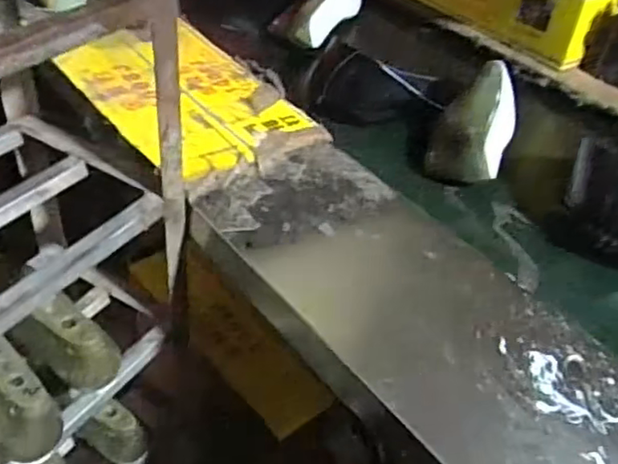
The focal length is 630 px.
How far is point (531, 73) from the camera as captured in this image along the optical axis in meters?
1.018

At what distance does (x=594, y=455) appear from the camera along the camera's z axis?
493mm

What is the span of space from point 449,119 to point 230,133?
290 millimetres

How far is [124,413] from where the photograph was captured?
82.4 cm

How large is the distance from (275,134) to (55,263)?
33.3 centimetres

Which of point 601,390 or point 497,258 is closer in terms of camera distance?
point 601,390

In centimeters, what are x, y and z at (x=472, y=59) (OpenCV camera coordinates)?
(29.2, -30.9, 111.7)

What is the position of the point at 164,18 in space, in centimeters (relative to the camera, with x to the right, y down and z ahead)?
(-12.1, -17.8, 52.0)

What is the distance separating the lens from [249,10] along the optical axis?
116.5 cm

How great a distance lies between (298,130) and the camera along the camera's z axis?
0.801 meters

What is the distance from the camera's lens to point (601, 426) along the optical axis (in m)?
0.518

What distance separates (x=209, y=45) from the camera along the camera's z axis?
3.081ft

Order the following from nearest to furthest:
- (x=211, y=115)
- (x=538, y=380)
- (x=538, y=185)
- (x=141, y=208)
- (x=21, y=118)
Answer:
(x=538, y=380) < (x=141, y=208) < (x=21, y=118) < (x=211, y=115) < (x=538, y=185)

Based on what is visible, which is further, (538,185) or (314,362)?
(538,185)

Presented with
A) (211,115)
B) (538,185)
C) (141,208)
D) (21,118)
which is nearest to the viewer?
(141,208)

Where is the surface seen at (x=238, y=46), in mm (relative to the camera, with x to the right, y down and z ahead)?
(-131, -346, 1168)

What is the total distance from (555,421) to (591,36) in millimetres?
722

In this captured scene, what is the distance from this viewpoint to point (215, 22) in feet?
3.924

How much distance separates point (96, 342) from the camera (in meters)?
0.654

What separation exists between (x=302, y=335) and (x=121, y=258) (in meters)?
0.644

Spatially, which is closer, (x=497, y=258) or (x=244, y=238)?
(x=244, y=238)

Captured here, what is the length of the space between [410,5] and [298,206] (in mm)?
709

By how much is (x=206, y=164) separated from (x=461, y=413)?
15.29 inches
